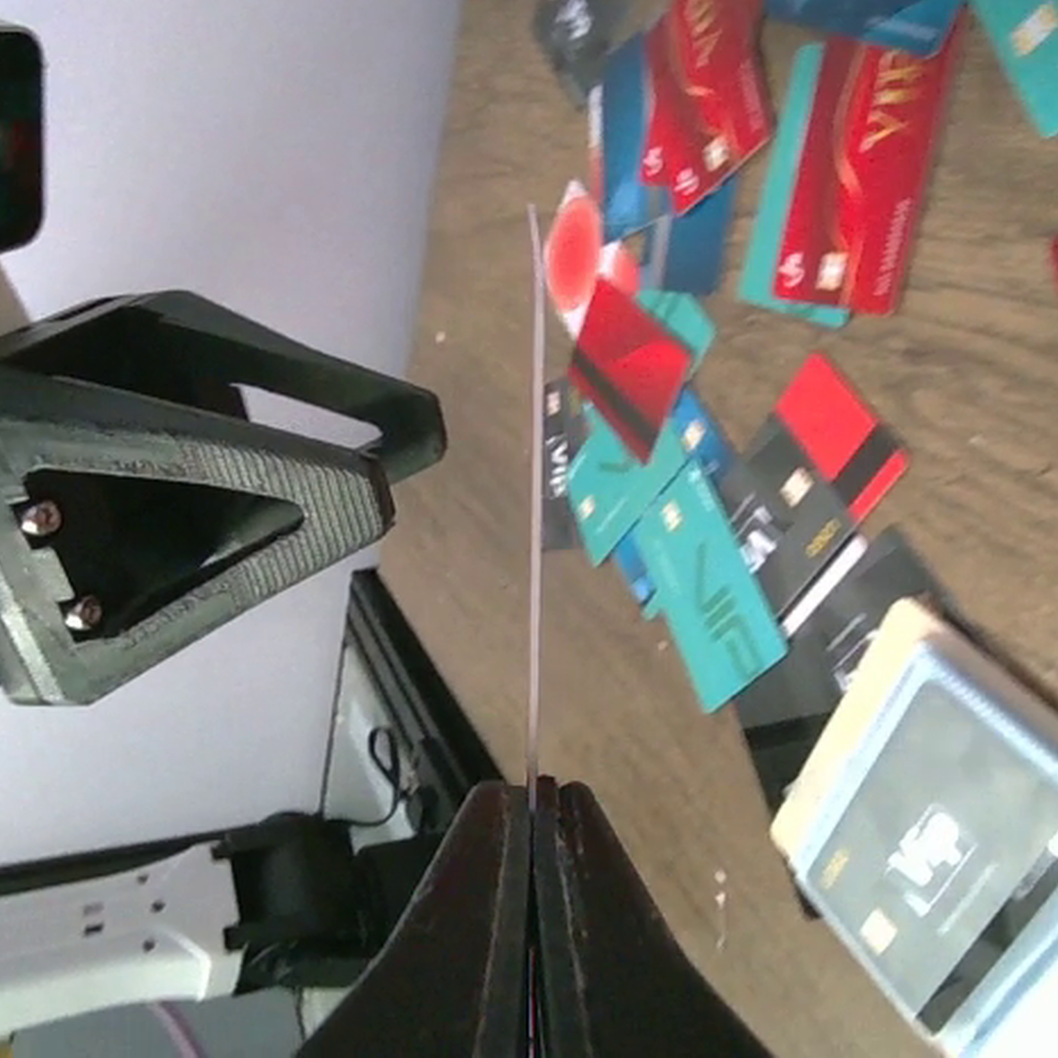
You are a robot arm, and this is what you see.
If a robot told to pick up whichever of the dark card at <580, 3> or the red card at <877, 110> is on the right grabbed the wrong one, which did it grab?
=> The dark card.
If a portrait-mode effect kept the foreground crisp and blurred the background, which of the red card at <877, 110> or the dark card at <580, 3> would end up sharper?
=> The red card.
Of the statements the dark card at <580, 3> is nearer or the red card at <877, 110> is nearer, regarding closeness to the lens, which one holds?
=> The red card is nearer.
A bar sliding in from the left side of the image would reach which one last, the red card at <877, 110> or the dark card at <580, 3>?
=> The red card.
